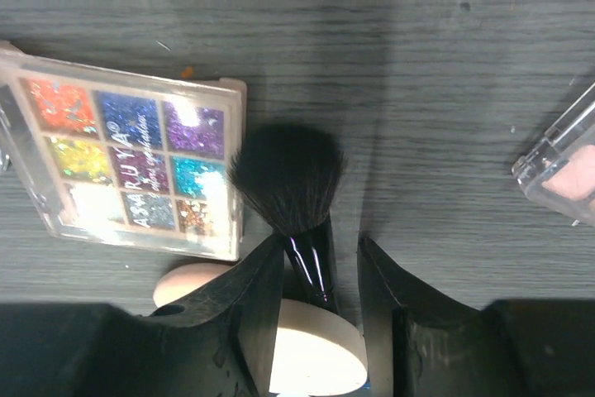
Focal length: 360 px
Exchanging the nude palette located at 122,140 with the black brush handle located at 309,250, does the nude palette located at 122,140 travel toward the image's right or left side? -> Right
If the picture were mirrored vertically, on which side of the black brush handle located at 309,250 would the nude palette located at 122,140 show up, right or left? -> Left
